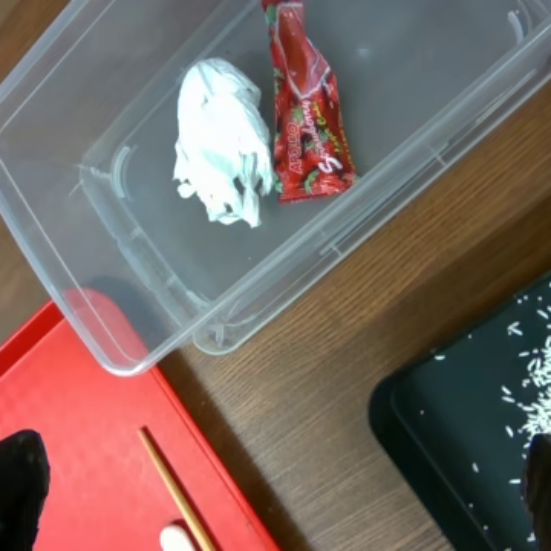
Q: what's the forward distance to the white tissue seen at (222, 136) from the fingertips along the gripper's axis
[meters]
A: Roughly 0.255 meters.
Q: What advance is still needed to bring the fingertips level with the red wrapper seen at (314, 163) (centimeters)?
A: 24.0 centimeters.
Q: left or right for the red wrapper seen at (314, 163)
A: The answer is right.
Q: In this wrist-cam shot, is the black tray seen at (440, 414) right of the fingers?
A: yes
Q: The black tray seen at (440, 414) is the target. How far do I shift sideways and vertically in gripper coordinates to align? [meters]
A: Shift 0.095 meters right and 0.134 meters down.
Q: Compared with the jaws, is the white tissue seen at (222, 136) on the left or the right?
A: Should be left.
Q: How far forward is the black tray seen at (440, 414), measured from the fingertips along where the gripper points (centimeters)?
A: 17.1 centimeters along the approach axis.
